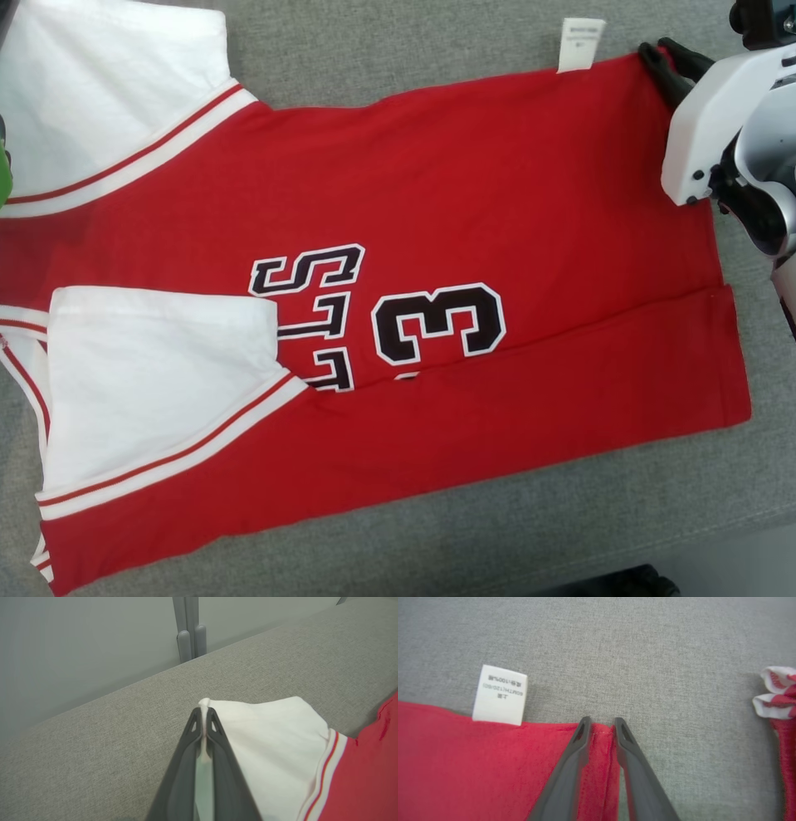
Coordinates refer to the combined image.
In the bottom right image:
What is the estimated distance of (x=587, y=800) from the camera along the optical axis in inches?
3.31

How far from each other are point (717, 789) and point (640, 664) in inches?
3.86

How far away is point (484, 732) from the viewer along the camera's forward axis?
0.304 ft

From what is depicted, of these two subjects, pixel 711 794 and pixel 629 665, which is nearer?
pixel 711 794

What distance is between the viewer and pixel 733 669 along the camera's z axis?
0.12 meters

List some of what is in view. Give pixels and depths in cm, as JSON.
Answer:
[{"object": "white care label", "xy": [500, 695], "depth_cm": 8.8}]

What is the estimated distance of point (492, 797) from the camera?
82mm

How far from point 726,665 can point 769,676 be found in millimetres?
29

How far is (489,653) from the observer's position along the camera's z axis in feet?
0.40

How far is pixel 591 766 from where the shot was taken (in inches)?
3.52

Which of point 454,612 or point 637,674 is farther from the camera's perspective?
point 454,612

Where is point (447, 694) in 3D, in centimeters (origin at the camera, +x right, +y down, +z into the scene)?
(-11.1, -1.1, 10.8)

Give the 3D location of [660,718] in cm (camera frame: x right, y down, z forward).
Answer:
(4.3, 0.7, 10.5)

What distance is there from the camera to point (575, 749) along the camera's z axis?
0.241 feet

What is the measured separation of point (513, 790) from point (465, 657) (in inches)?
4.40

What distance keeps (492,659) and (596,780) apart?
0.12 m

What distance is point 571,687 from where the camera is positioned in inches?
4.40
